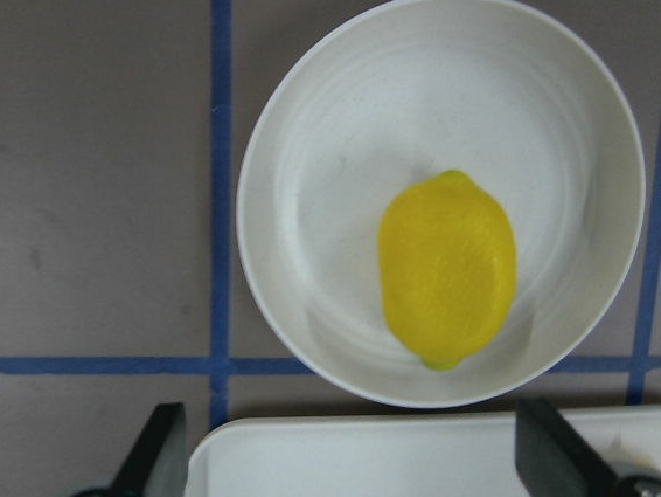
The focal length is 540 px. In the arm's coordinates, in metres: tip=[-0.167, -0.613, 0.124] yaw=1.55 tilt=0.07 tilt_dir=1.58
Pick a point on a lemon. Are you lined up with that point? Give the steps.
Lemon: pixel (446, 242)
Where the gripper would land: (313, 303)
Error right in the image ≈ 0.056 m
Error up in the image ≈ 0.035 m
Image right, in the arm's axes = (cos(yaw), sin(yaw)) = (cos(1.55), sin(1.55)) = (0.021, 1.000)
Image up, in the arm's axes = (-sin(yaw), cos(yaw)) = (-1.000, 0.021)
Move = error right * image right + error up * image up = 0.056 * (0.021, 1.000) + 0.035 * (-1.000, 0.021) = (-0.034, 0.057) m
Target = tip + move = (-0.167, -0.613) + (-0.034, 0.057) = (-0.201, -0.556) m
Distance to move = sqrt((-0.034)^2 + 0.057^2) = 0.066 m
Lined up (within 0.02 m)? 0.066 >= 0.02, so no
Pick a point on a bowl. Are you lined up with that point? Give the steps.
Bowl: pixel (433, 82)
Where the gripper would land: (313, 303)
Error right in the image ≈ 0.061 m
Error up in the image ≈ 0.110 m
Image right, in the arm's axes = (cos(yaw), sin(yaw)) = (cos(1.55), sin(1.55)) = (0.021, 1.000)
Image up, in the arm's axes = (-sin(yaw), cos(yaw)) = (-1.000, 0.021)
Move = error right * image right + error up * image up = 0.061 * (0.021, 1.000) + 0.110 * (-1.000, 0.021) = (-0.109, 0.063) m
Target = tip + move = (-0.167, -0.613) + (-0.109, 0.063) = (-0.276, -0.550) m
Distance to move = sqrt((-0.109)^2 + 0.063^2) = 0.126 m
Lined up (within 0.02 m)? 0.126 >= 0.02, so no
